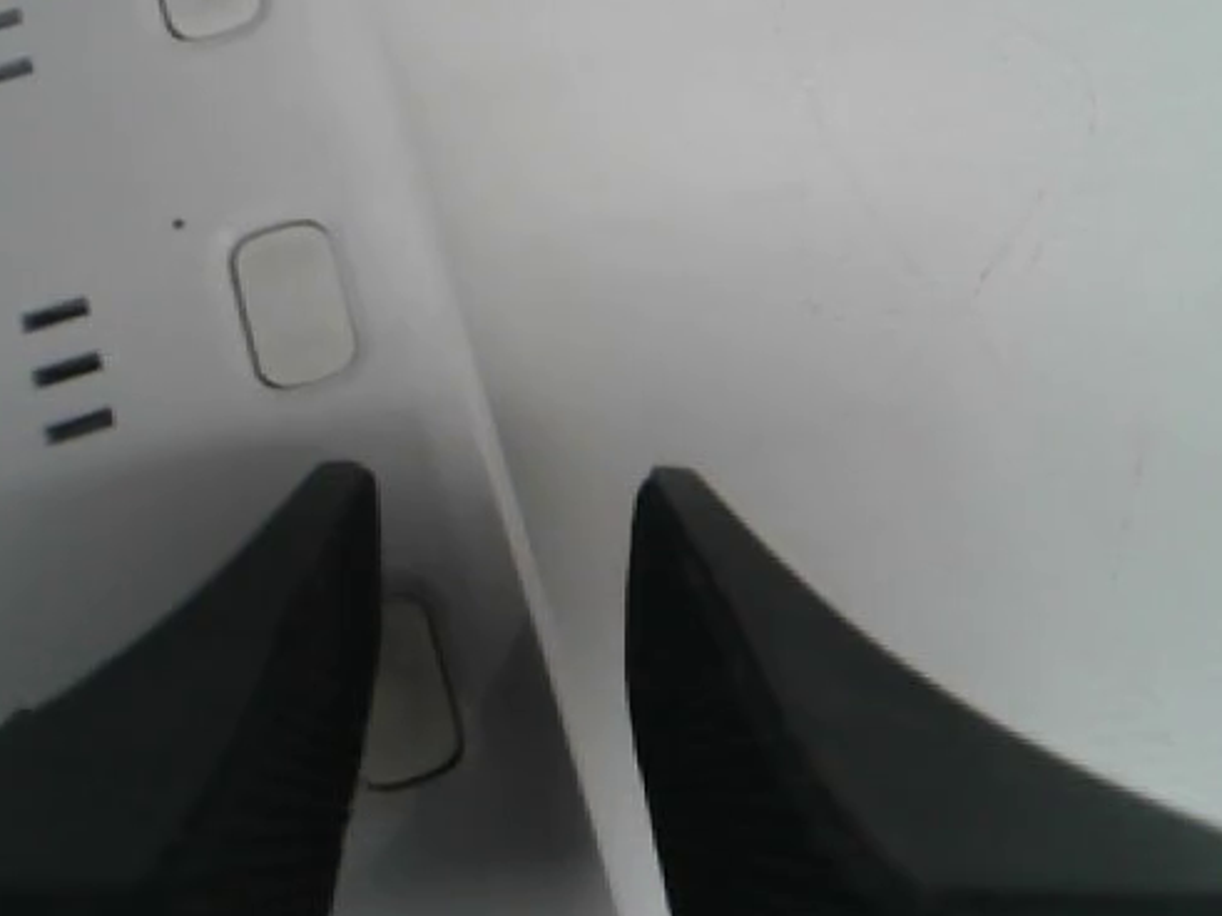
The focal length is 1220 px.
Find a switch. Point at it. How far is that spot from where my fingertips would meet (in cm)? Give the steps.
Where the fingertips would meet: pixel (504, 622), depth: about 12.0 cm
Switch: pixel (416, 693), depth: about 12.1 cm
Ahead = object depth - fingertip depth = 12.1 - 12.0 = 0.1 cm
Right of the fingertips: about -0.9 cm
Down from the fingertips: about 0.7 cm
Total distance = sqrt(ahead^2 + right^2 + down^2) = sqrt(0.1^2 + (-0.9)^2 + 0.7^2) = 1.1 cm
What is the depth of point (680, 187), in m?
0.149
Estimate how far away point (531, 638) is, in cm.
12.3
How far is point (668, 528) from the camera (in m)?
0.103
